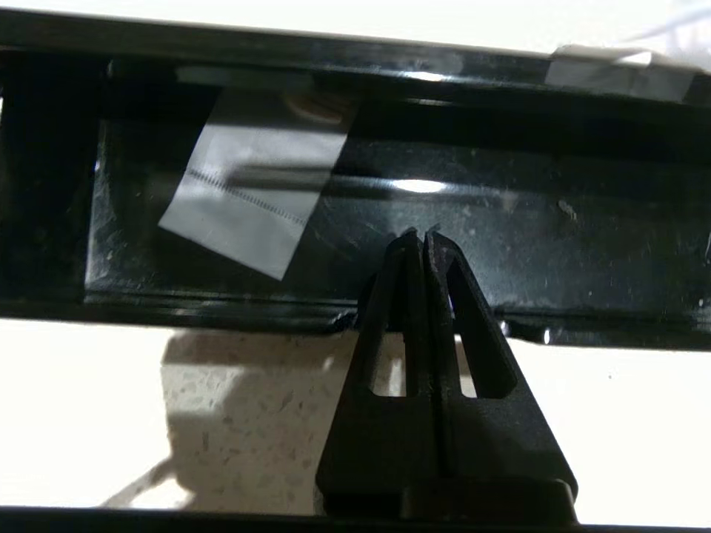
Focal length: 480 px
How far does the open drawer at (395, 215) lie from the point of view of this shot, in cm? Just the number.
15.0
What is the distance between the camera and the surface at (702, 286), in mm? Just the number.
146
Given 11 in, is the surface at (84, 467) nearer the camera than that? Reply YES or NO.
YES
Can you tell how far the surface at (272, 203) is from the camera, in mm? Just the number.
149
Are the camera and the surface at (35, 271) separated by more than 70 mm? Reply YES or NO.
YES
